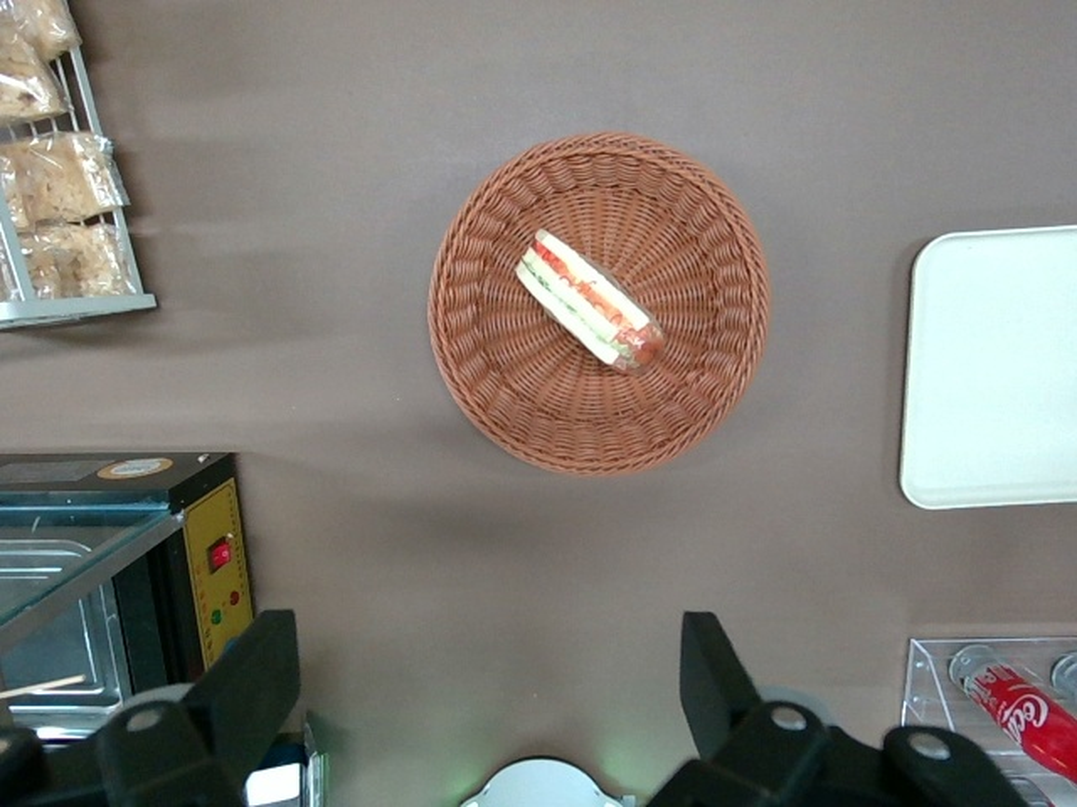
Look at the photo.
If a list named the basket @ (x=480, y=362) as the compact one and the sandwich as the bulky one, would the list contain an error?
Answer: Yes
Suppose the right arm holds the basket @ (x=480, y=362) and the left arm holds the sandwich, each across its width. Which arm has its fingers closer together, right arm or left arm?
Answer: Left arm
